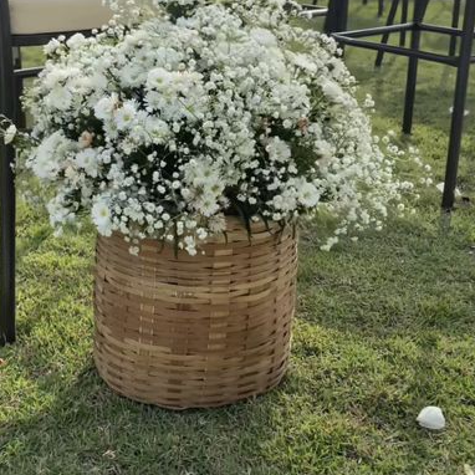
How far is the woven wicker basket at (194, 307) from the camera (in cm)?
133.4
